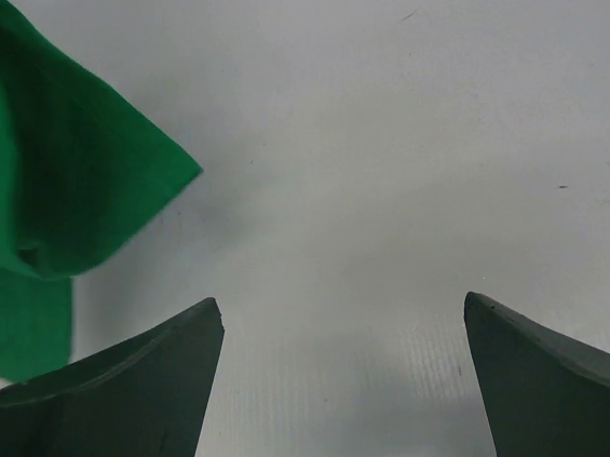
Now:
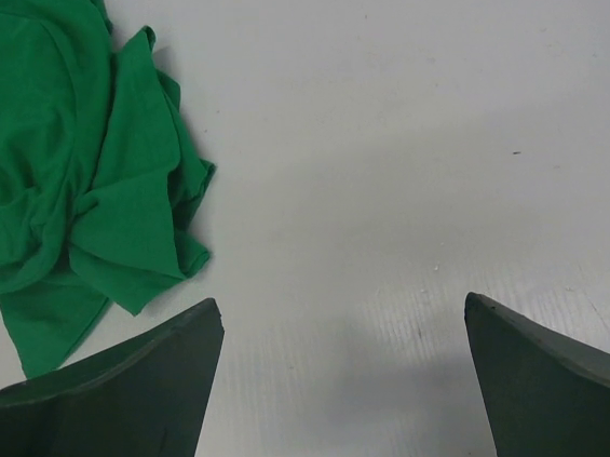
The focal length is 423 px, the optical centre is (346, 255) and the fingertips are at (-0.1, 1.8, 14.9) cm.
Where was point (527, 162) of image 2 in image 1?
[575, 197]
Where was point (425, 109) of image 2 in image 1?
[467, 143]
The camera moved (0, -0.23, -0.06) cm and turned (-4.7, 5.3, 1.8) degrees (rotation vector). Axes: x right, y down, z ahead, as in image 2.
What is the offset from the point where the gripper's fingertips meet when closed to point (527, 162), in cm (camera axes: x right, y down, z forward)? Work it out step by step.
In image 1: (575, 197)
Lens distortion: small
Corrected for the turn = (575, 197) rotated by (4.7, -5.3, -1.8) degrees = (527, 158)
Parallax in y = 158 - 162 = -4 px, too small to triangulate
Depth by eye ≈ 24.5 cm
Right of the camera = (x - centre x) · depth / focal length = (527 - 346) · 24.5 / 423 = 10.5 cm
Down from the camera = (y - centre y) · depth / focal length = (162 - 255) · 24.5 / 423 = -5.4 cm
From the fingertips = (right, down, depth) - fingertips = (10.5, -5.4, 24.5) - (-0.1, 1.8, 14.9) = (10.6, -7.2, 9.6) cm
Between the fingers? no
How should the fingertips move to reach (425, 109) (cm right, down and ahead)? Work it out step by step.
In image 1: (467, 143)
Lens distortion: small
Corrected for the turn = (467, 143) rotated by (4.7, -5.3, -1.8) degrees = (424, 105)
Parallax in y = 105 - 109 = -4 px, too small to triangulate
Depth by eye ≈ 26.6 cm
Right of the camera = (x - centre x) · depth / focal length = (425 - 346) · 26.6 / 423 = 5.0 cm
Down from the camera = (y - centre y) · depth / focal length = (109 - 255) · 26.6 / 423 = -9.2 cm
From the fingertips = (right, down, depth) - fingertips = (5.0, -9.2, 26.6) - (-0.1, 1.8, 14.9) = (5.1, -11.0, 11.7) cm
Between the fingers? no
